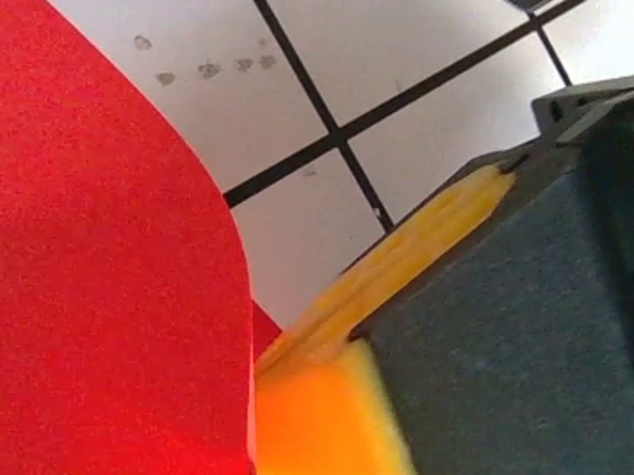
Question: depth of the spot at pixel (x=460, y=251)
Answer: 10 centimeters.

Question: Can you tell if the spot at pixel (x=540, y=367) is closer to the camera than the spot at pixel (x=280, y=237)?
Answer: Yes.

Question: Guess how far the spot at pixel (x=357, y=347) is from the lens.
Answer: 10 centimeters.

